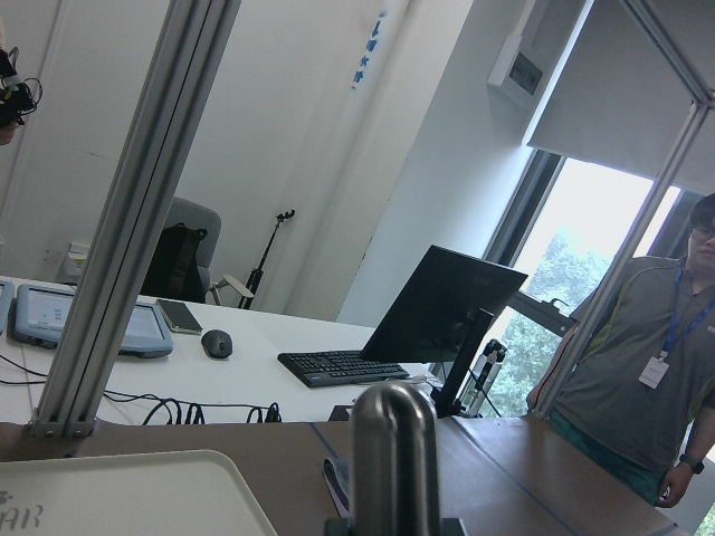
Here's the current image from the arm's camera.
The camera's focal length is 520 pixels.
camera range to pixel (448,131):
2.51 m.
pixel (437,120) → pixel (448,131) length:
0.10 m.
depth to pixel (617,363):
1.83 m.
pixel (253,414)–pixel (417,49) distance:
2.01 m.
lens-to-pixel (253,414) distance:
1.06 m.
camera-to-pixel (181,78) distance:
0.55 m.
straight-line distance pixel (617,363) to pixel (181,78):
1.77 m.
